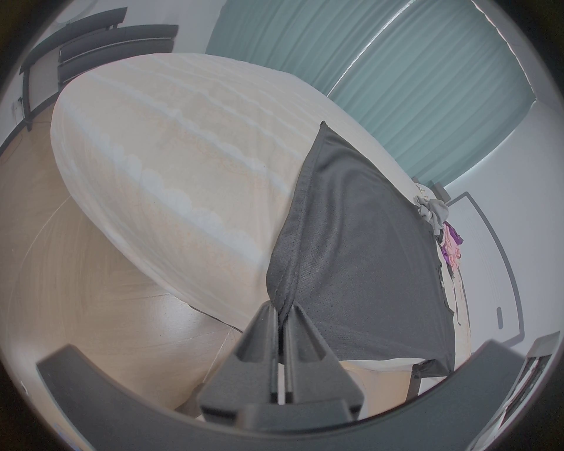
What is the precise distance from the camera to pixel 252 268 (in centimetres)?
10.9

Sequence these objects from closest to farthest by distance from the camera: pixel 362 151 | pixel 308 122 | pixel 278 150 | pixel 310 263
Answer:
pixel 310 263, pixel 278 150, pixel 308 122, pixel 362 151

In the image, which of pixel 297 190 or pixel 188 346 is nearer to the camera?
pixel 297 190

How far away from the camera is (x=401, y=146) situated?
4.071 feet

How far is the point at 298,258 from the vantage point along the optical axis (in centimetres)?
11.3

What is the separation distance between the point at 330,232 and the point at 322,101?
783 mm

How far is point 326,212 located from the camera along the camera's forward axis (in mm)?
157

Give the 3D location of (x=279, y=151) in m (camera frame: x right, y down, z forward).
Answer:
(-0.003, -0.093, 0.181)

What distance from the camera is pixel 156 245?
106mm

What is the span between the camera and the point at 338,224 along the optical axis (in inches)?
6.21

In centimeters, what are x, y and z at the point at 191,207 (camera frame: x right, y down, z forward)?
(-6.6, -1.3, 10.3)

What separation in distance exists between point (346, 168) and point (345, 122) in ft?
1.83

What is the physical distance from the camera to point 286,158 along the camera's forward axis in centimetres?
18.2

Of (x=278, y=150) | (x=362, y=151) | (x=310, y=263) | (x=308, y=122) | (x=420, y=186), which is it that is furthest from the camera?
(x=420, y=186)

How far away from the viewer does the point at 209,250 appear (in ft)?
0.34

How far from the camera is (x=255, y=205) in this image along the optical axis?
126 mm

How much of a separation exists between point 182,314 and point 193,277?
40.4 cm

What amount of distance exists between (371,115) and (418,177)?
0.93m

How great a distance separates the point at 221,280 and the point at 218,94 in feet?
0.89

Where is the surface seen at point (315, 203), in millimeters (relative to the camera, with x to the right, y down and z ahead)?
(36, -23, 155)

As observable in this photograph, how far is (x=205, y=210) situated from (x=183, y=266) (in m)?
0.05

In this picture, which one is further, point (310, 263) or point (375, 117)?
point (375, 117)

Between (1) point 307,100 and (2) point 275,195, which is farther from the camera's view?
(1) point 307,100
